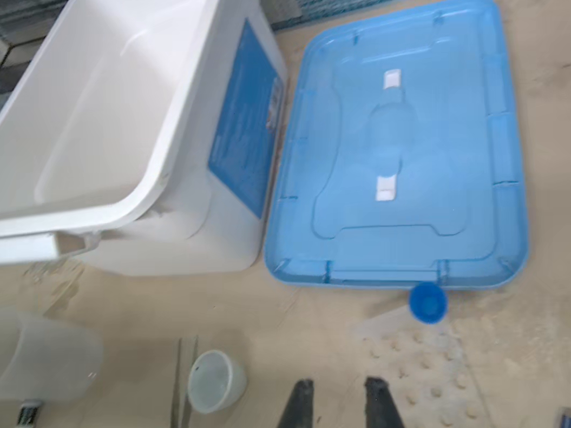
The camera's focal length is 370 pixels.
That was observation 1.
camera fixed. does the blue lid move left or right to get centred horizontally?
Left.
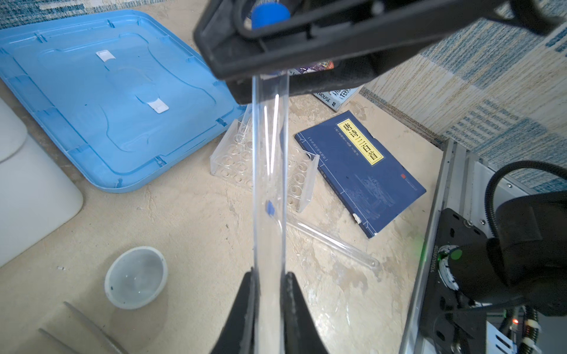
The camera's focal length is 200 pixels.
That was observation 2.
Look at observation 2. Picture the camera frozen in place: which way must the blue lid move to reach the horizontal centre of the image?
Right.
